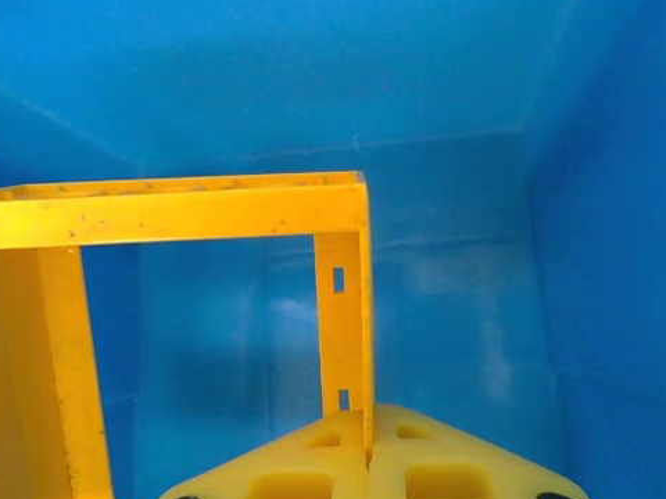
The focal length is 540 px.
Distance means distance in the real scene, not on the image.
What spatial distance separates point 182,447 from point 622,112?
0.151 meters

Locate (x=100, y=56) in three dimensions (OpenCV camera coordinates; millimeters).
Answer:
(-49, -41, 114)

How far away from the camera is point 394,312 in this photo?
0.540ft

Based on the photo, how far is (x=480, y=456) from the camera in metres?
0.072

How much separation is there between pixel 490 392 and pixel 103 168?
5.11 inches

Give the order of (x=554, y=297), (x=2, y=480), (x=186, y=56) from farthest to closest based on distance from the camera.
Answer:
(x=554, y=297) → (x=186, y=56) → (x=2, y=480)

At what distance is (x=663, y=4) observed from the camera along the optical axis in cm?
6.9

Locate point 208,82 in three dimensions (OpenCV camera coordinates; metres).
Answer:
(-0.029, -0.039, 0.127)

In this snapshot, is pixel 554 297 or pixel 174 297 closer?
pixel 554 297

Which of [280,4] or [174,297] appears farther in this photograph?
[174,297]

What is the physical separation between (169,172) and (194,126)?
0.033 meters

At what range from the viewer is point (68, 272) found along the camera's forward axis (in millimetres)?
100

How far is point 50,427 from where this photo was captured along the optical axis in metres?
0.102

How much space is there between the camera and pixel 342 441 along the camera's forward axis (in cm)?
8.0

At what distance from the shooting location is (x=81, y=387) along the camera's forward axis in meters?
0.105

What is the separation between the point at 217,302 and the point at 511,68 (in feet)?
0.363

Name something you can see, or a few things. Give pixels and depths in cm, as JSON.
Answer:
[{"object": "yellow open-frame lego", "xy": [138, 211], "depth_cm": 6.7}]

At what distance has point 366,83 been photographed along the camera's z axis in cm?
13.1
